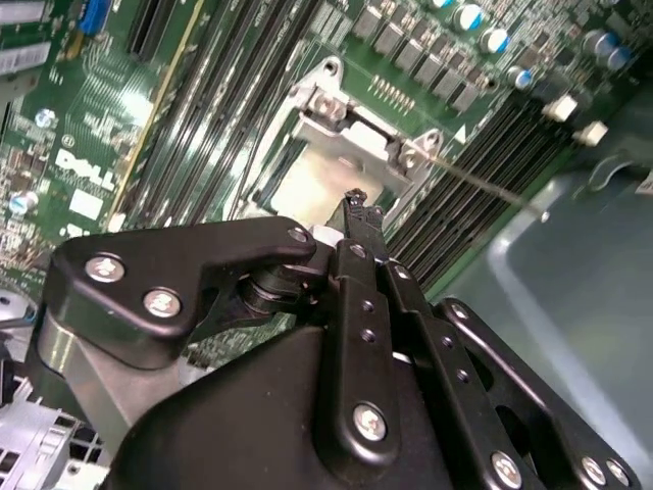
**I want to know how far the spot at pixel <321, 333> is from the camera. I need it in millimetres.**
Maybe 90 mm.

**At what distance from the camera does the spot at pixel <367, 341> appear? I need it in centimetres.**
The spot at pixel <367, 341> sits about 8.4 cm away.

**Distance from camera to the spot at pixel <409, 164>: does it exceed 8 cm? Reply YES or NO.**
YES.

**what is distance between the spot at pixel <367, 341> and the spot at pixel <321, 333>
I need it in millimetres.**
Somewhere around 11 mm.

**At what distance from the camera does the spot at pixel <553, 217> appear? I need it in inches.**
Somewhere near 7.6 in.

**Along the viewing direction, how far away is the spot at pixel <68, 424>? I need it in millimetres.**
Approximately 245 mm.

